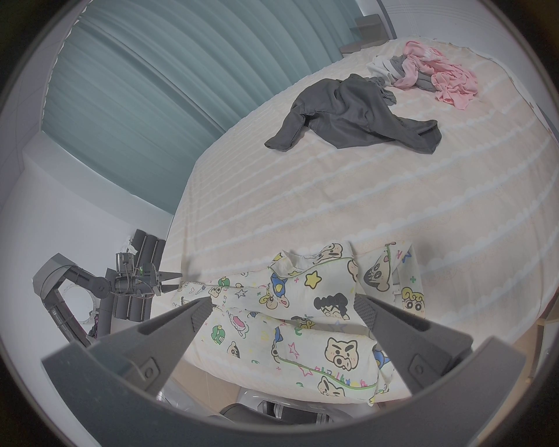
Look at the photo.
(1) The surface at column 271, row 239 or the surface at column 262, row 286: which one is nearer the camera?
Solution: the surface at column 262, row 286
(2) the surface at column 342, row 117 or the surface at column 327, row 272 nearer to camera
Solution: the surface at column 327, row 272
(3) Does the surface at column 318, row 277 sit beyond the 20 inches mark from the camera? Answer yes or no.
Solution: no
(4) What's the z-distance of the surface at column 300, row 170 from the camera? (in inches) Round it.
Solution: 15 inches
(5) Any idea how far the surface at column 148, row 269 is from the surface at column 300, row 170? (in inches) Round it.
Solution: 21 inches
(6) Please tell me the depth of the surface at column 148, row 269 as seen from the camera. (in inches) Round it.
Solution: 14 inches
